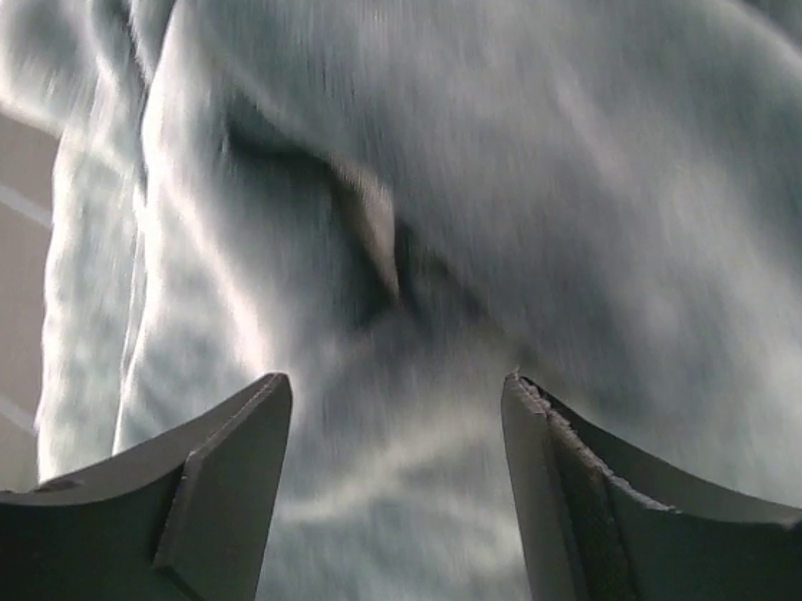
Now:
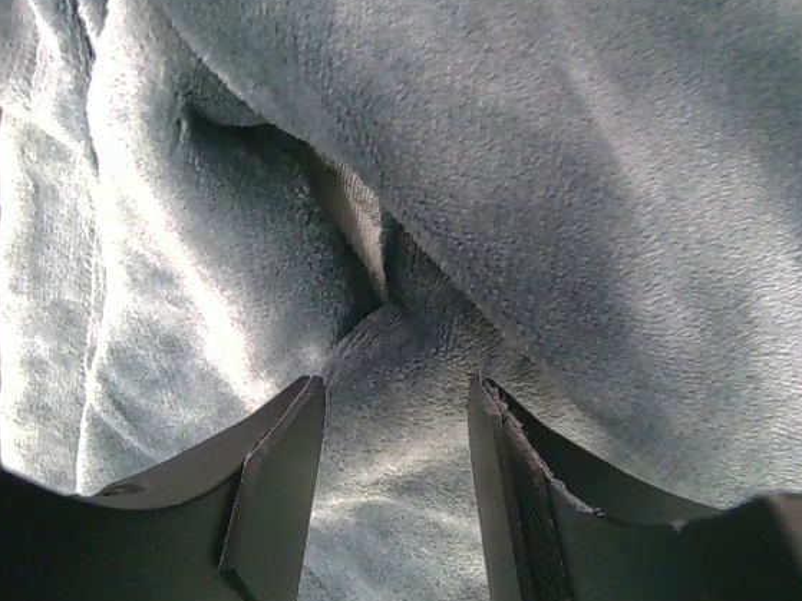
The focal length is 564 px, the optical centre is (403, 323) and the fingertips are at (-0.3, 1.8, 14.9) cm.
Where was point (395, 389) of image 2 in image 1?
[405, 382]
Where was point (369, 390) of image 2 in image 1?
[382, 381]
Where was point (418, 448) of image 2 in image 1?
[427, 435]
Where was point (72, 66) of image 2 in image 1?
[127, 99]
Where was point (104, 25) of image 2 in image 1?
[157, 62]
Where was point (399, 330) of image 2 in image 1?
[410, 329]
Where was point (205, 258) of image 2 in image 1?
[237, 265]
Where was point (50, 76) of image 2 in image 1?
[107, 108]
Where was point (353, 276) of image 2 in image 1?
[369, 282]
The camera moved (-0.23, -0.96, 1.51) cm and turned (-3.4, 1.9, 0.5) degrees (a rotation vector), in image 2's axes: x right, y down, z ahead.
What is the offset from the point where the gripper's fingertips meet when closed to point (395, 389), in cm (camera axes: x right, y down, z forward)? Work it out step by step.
Same point in image 1: (405, 382)
Lens distortion: small
Without the rotation = (405, 382) rotated by (3.4, -1.9, -0.5) degrees = (387, 348)
Disparity in y = 348 − 389 = -41 px
Pixels from centre = 348 − 323 = 25 px
Depth = (focal length × move down − pixels from centre × move ahead) / disparity = (564 × (-0.96) − 25 × 1.51) / (-41) = (-541.44 − 37.75) / (-41) = -579.19 / (-41) = 14.1 cm
Right of the camera = (x − centre x) × depth / focal length = (395 − 403) × 14.1 / 564 = -0.2 cm
Down from the camera = (y − centre y) × depth / focal length = (389 − 323) × 14.1 / 564 = 1.7 cm
Offset = (right, down, depth) − fingertips = (-0.2, 1.7, 14.1) − (-0.3, 1.8, 14.9) = (0.1, -0.1, -0.8) cm
Would the fingertips close on that exact spot? yes
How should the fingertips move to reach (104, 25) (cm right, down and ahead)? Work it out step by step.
Same point in image 1: (157, 62)
Lens distortion: small
Without the rotation = (157, 62) rotated by (3.4, -1.9, -0.5) degrees = (124, 18)
Disparity in x = 124 − 104 = 20 px
Pixels from centre = 124 − 403 = -279 px
Depth = (focal length × move right − pixels from centre × move ahead) / disparity = (564 × (-0.23) − (-279) × 1.51) / 20 = (-129.72 − (-421.29)) / 20 = 291.57 / 20 = 14.6 cm
Right of the camera ≈ -7.9 cm
Down from the camera ≈ -7.8 cm
Offset = (right, down, depth) − fingertips = (-7.9, -7.8, 14.6) − (-0.3, 1.8, 14.9) = (-7.6, -9.6, -0.3) cm
Would the fingertips close on that exact spot? no
